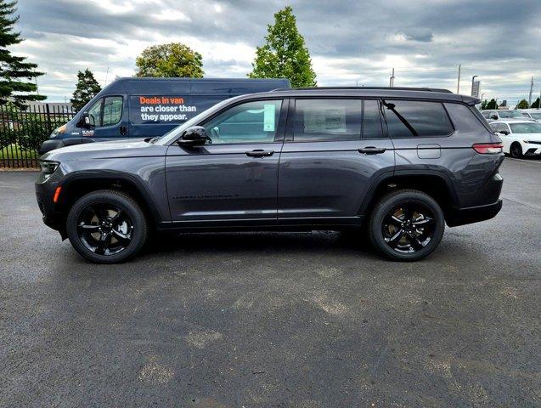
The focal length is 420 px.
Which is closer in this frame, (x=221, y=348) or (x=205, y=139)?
(x=221, y=348)

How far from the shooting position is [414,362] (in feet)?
8.84

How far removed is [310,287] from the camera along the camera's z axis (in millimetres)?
3889

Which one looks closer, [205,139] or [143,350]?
[143,350]

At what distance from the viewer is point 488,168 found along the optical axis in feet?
14.8

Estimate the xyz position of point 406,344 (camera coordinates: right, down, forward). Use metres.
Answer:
(0.93, 0.96, 2.91)

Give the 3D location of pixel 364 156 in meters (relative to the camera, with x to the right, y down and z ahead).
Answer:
(0.99, -0.49, 4.44)

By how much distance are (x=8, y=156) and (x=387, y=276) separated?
46.9 ft

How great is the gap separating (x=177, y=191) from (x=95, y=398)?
2.40m

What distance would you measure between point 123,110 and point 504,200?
28.7 feet

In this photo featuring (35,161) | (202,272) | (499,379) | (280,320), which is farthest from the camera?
(35,161)

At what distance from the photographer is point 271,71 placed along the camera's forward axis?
25359 mm

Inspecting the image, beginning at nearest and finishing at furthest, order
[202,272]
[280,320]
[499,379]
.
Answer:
1. [499,379]
2. [280,320]
3. [202,272]

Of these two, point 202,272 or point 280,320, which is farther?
point 202,272

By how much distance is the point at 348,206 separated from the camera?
4531 mm

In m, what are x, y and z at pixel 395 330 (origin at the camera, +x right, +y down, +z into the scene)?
(0.91, 0.92, 3.11)

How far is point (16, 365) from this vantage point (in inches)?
104

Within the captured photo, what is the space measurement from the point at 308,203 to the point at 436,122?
164 cm

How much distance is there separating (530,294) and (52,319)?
13.1 feet

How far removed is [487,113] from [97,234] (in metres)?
27.2

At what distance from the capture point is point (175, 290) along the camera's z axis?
3.84 m

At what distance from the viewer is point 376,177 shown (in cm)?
445

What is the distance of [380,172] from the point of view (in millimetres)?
4445
